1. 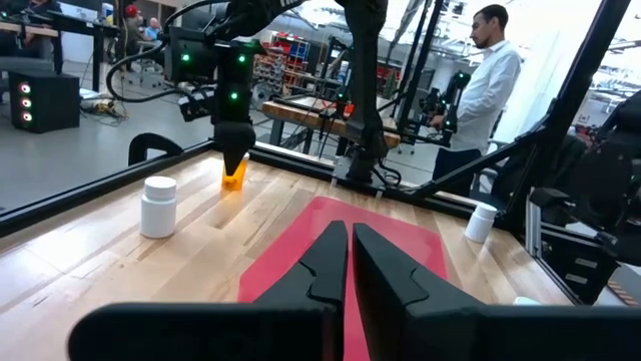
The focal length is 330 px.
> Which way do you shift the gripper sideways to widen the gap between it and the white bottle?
right
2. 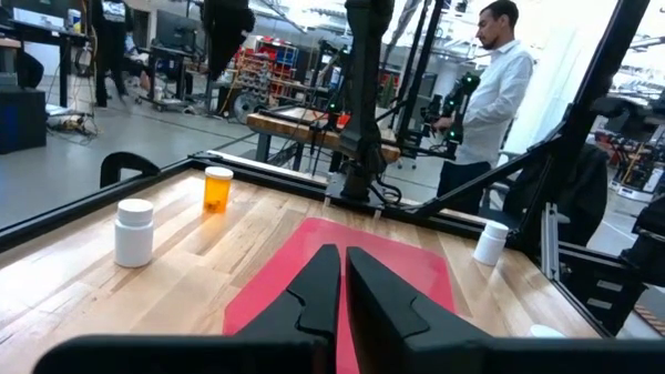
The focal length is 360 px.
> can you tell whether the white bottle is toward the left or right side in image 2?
left
